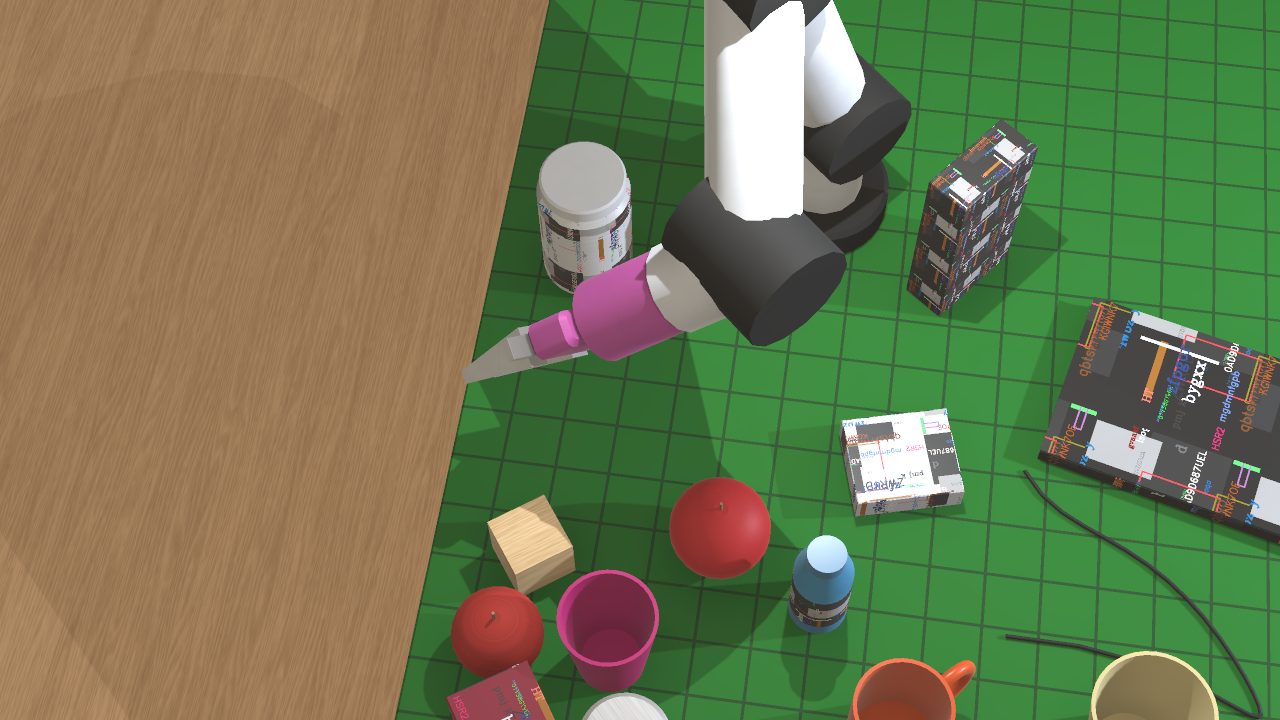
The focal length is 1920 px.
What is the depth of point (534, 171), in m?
1.71
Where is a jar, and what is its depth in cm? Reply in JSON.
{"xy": [583, 213], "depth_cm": 153.6}
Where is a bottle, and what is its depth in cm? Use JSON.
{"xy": [821, 585], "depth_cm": 143.0}
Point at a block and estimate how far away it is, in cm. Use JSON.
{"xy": [532, 545], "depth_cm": 148.8}
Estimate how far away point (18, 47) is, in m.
2.85
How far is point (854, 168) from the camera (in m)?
1.56
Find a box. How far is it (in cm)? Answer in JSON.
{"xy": [970, 216], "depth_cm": 150.8}
